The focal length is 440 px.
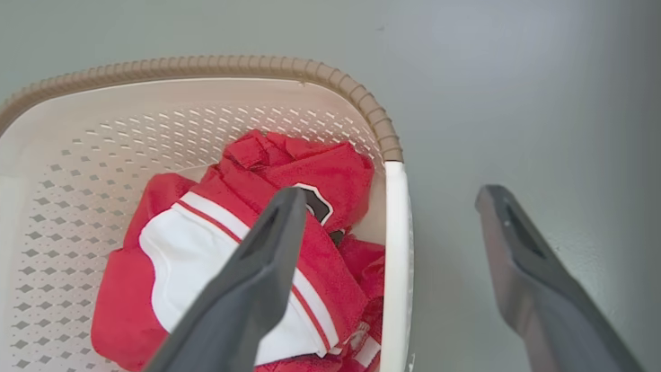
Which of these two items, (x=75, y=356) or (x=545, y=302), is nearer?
(x=545, y=302)

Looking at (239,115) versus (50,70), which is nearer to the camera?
(239,115)

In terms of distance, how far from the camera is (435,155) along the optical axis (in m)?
0.355

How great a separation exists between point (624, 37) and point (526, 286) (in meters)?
0.341

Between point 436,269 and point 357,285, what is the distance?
67mm

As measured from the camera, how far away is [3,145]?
0.314 meters

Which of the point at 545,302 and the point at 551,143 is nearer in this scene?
the point at 545,302

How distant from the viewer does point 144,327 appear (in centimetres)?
33.9

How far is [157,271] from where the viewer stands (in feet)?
1.131

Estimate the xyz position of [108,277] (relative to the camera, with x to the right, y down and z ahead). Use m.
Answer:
(-0.171, 0.070, 0.359)

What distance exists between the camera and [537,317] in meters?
0.074

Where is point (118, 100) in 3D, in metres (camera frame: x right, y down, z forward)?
(-0.152, -0.062, 0.327)

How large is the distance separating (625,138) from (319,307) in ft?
0.838

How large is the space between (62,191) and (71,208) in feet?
0.050

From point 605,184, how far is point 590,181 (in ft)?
0.035

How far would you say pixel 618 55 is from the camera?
320 mm

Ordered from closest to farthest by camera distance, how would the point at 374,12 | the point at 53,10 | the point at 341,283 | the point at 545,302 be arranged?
the point at 545,302 → the point at 341,283 → the point at 374,12 → the point at 53,10

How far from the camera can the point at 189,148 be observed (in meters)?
0.374

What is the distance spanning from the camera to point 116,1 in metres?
0.517

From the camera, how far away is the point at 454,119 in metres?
0.356

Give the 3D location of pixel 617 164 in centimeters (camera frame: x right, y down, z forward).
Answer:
(21.3, -1.5, 30.7)

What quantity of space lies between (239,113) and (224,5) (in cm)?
20.0

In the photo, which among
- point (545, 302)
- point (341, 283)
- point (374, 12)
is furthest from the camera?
point (374, 12)
